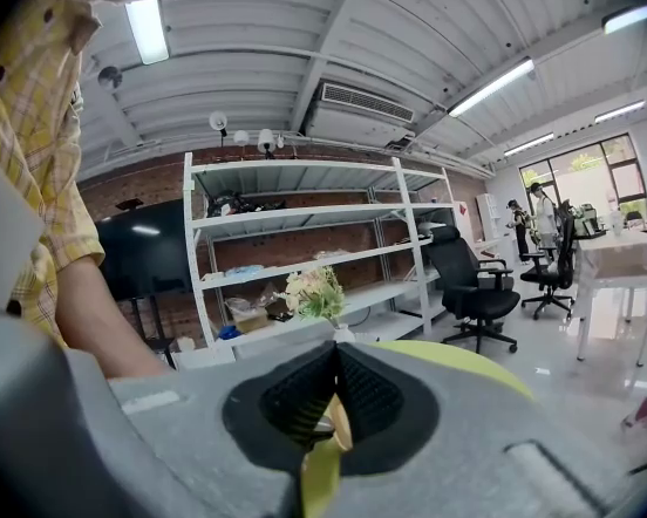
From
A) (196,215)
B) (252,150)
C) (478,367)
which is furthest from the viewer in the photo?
(252,150)

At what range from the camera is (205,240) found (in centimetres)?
171.5

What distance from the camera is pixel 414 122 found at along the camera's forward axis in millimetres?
2359

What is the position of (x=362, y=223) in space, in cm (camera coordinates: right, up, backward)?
(54.7, 50.1, -241.1)

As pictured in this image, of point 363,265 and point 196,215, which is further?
point 363,265

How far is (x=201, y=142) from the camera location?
1.720m

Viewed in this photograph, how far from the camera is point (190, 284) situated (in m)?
1.615

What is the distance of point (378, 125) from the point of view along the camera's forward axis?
6.596 feet

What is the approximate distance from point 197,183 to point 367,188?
2106 mm

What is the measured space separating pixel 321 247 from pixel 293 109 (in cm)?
181.0

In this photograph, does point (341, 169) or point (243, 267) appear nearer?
point (243, 267)

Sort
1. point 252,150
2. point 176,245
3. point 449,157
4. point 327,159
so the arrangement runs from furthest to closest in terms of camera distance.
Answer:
point 449,157, point 327,159, point 252,150, point 176,245

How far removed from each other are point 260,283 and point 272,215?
0.907 meters

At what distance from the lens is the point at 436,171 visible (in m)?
3.297

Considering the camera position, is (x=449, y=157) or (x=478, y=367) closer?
(x=478, y=367)

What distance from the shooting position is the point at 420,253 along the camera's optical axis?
1.823 metres

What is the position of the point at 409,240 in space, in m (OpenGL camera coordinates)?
(1.020, 0.215, -1.963)

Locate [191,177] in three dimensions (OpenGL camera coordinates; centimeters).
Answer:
(-109.6, 66.6, -121.0)

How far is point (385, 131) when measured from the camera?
213.6 centimetres

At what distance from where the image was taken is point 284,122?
216.2 centimetres

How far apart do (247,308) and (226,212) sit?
748 mm

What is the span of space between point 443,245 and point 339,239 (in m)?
1.233

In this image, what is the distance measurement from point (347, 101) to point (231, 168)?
1.472 metres
